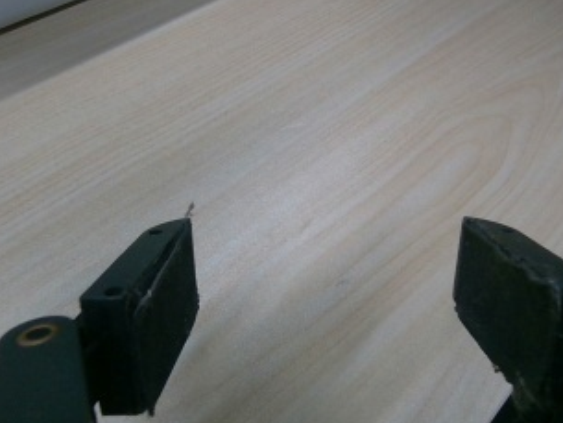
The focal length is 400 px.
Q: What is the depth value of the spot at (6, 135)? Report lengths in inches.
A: It's 5.7 inches away.
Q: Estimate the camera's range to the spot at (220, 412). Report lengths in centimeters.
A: Its depth is about 11.0 centimeters.
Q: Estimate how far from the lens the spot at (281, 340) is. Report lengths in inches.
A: The depth is 4.7 inches.
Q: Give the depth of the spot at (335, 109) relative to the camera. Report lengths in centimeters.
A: 16.5 centimeters from the camera.
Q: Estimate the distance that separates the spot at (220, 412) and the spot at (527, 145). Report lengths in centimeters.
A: My estimate is 15.8 centimeters.
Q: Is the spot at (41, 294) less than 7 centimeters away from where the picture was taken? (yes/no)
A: No.
